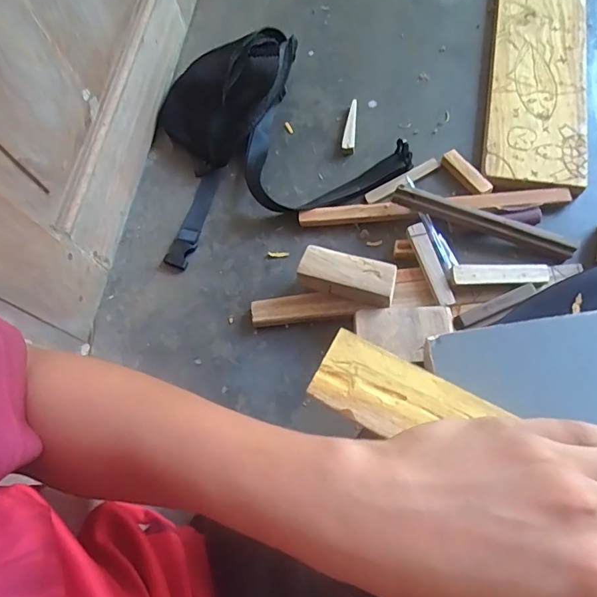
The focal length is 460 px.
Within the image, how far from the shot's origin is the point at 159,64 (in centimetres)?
63.3

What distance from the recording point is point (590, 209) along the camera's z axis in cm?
55.4

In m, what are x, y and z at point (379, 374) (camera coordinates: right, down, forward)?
(0.043, 0.041, 0.250)

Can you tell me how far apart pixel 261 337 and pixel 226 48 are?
0.427 m

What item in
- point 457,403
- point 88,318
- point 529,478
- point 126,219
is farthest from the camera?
point 126,219

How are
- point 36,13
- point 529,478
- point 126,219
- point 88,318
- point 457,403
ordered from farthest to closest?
1. point 126,219
2. point 88,318
3. point 36,13
4. point 457,403
5. point 529,478

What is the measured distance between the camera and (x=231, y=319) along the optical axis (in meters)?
0.533

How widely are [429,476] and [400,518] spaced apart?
2.1 cm

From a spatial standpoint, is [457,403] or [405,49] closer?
[457,403]

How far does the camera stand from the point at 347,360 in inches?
9.99

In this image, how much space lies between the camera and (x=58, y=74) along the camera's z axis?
0.453m

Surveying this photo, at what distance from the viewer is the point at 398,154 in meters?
0.585

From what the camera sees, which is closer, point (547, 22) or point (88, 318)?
point (88, 318)

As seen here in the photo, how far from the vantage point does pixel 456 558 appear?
0.599 feet

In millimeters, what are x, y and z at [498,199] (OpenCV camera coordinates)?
(236, -117, 545)

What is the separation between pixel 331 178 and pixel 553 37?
14.98 inches

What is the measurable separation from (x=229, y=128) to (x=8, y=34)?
26.7 cm

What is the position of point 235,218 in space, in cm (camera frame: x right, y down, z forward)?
(-8.0, -10.2, 58.4)

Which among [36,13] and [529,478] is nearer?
[529,478]

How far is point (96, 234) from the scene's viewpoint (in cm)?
52.8

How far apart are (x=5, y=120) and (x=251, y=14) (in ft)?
1.611

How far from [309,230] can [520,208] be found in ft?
0.811

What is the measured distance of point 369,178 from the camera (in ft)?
1.913
